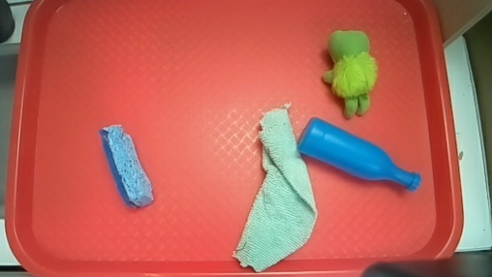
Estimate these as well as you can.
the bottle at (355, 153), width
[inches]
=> 1.3 inches
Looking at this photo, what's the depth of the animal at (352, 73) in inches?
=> 10.8 inches
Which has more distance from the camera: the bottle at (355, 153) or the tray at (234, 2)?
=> The tray
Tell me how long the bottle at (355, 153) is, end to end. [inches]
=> 4.4 inches
